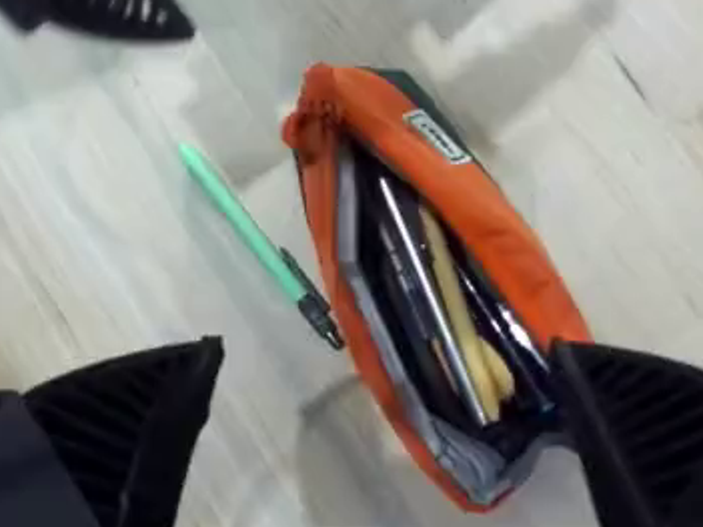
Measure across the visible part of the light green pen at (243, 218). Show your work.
Actual size ≈ 14.7 cm
Edges: (184, 143), (343, 344)
Size in the image = √((343 - 184)² + (344 - 143)²) = 256 px
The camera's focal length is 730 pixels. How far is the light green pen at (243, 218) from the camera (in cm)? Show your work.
Distance from the camera = focal length × actual size / size in the image = 730 × 14.7 / 256 = 41.9 cm
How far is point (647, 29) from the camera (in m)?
0.399
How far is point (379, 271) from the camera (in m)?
0.374
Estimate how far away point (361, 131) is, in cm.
34.6
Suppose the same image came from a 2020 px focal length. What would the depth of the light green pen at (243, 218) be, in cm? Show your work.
Distance from the camera = focal length × actual size / size in the image = 2020 × 14.7 / 256 = 116.0 cm
